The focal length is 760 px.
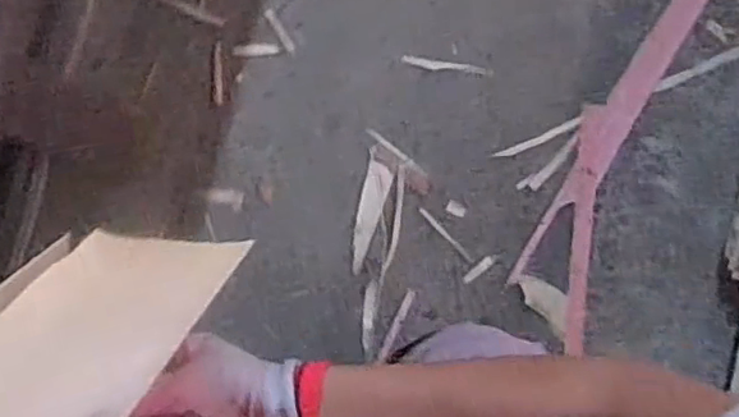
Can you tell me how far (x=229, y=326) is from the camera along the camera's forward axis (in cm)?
147.9

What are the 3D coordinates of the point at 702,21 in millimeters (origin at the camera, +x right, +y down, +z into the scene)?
(700, -394, 1598)

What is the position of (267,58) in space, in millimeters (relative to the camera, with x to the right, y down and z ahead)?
(-203, -301, 1521)

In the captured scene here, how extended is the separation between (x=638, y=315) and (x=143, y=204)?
3.350 ft

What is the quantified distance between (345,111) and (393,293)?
377mm

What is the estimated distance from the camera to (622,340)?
1533 mm

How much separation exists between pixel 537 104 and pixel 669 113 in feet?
0.917

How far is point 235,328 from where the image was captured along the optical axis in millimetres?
1489

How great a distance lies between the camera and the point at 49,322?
1.440 ft

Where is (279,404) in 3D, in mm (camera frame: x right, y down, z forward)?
(-62, 136, 526)

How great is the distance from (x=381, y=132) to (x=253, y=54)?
11.80 inches

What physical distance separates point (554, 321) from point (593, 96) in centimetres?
46.1

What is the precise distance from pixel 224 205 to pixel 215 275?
1082mm

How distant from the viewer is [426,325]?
1507 mm

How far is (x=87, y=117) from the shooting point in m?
1.510

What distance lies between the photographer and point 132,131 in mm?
1531

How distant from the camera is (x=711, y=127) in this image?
153.2cm

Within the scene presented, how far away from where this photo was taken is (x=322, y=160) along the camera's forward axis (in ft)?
5.017
